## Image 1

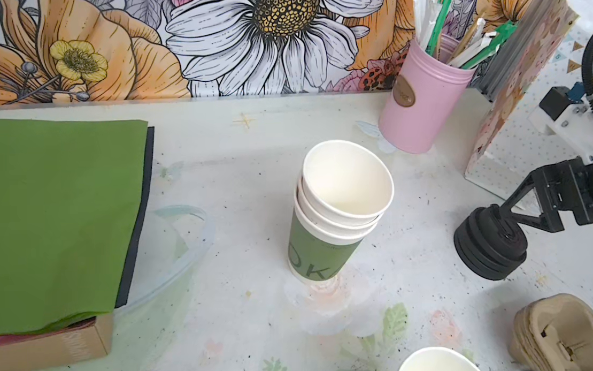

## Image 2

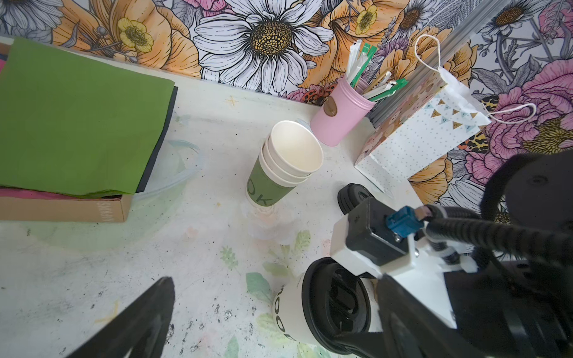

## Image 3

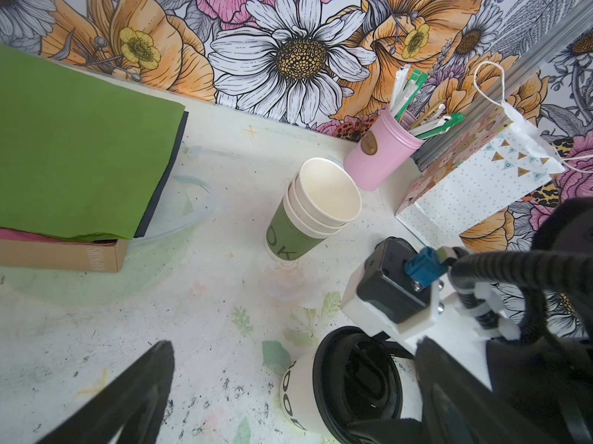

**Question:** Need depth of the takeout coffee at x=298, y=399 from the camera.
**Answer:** 245 millimetres, roughly.

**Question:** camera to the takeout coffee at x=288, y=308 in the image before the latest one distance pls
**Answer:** Roughly 258 millimetres.

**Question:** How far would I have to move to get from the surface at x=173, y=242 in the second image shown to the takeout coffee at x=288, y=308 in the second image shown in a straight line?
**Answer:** I'd say 175 millimetres.

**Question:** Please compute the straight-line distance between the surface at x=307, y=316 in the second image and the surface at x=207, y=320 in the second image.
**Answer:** About 136 millimetres apart.

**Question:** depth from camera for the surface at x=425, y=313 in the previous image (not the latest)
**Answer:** About 77 millimetres.

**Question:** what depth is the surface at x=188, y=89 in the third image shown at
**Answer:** I'd say 490 millimetres.

